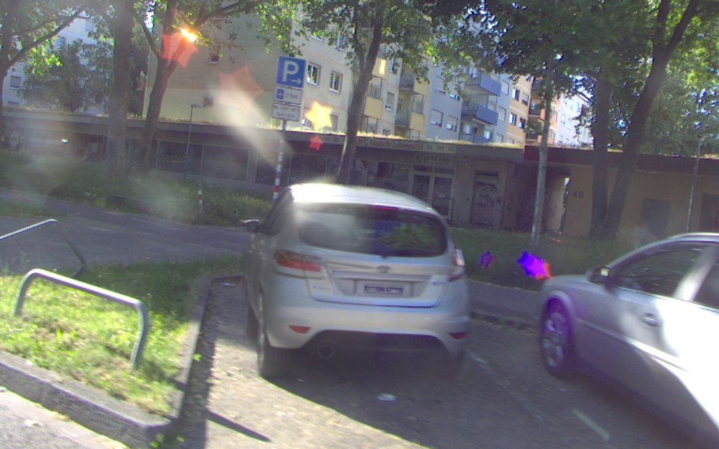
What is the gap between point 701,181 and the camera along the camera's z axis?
85.3ft

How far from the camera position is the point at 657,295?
4565 mm

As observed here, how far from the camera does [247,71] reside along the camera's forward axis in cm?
4166

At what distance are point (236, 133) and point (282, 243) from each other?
108 ft

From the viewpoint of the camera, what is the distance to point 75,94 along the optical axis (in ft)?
228

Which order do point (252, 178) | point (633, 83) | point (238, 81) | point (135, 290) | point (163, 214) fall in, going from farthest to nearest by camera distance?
point (238, 81) > point (252, 178) > point (633, 83) > point (163, 214) > point (135, 290)

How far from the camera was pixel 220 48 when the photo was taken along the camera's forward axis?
117 feet

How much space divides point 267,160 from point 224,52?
840 cm

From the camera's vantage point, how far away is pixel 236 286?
8.63 metres

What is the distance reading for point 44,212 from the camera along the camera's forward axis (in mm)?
13416

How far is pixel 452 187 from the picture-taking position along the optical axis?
31.9m

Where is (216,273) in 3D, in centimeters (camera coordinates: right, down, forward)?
(-184, 60, 875)

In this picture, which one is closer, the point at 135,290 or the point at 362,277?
the point at 362,277

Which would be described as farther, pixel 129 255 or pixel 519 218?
pixel 519 218

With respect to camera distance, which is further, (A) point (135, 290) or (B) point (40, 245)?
(B) point (40, 245)

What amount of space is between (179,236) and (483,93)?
5594cm

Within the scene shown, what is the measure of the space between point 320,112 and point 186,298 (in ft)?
121

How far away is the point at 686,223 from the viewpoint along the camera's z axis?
26.3m

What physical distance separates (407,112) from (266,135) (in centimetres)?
1777

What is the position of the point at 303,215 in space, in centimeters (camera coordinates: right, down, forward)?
(-42, -7, 497)

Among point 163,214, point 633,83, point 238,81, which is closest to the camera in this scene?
point 163,214

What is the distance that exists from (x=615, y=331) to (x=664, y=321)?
51cm

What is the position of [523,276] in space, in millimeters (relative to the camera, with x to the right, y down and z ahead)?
(2607, 790, 10498)
